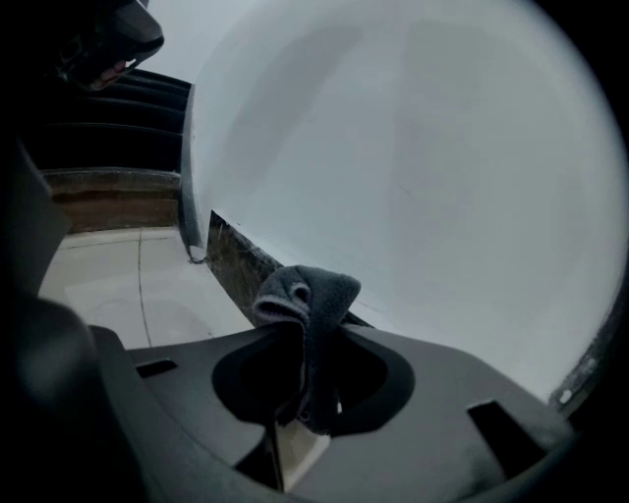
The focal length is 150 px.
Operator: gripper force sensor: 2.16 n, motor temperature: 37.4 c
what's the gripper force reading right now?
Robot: the gripper force is reading 2.16 n.
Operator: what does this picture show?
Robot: a wrist or hand-held camera view of a gripper with a dark grey fuzzy cloth between its jaws, near a white wall and a pale tiled floor.
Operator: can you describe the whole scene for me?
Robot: a grey gripper at the bottom of the view has a dark grey fuzzy cloth between its jaws. behind it there's a plain white wall with a dark strip along its base, and a pale tiled floor on the left. further back on the left are dark horizontal bands above a brown strip, and the corners of the view are black.
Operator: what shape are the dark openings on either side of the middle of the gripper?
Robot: rounded, like half ovals
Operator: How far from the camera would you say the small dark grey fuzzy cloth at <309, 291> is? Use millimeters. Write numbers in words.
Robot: ninety-nine millimetres
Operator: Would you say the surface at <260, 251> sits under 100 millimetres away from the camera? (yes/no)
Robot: no
